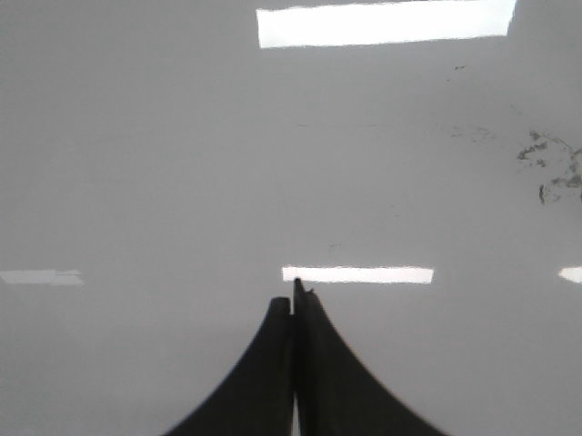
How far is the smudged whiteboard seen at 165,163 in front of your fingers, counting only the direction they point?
0.247 meters.
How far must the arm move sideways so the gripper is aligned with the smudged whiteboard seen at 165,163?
Left: 0.100 meters.
